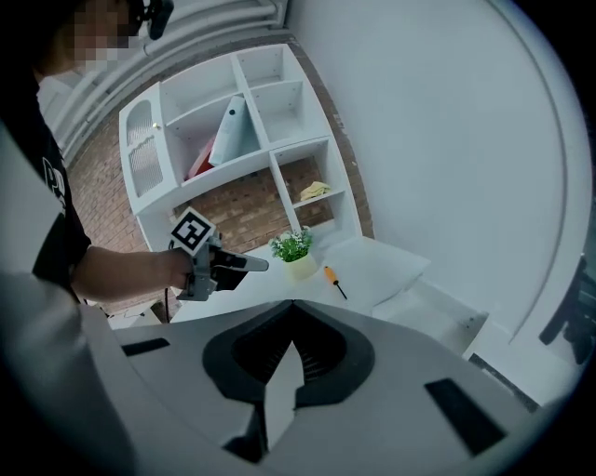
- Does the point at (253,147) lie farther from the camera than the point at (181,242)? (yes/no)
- Yes
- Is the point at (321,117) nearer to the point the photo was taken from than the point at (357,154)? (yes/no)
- Yes
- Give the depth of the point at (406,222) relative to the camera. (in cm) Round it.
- It's 66 cm away.
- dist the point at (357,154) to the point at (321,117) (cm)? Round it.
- Straight line: 45 cm.
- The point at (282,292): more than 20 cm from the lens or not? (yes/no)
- Yes
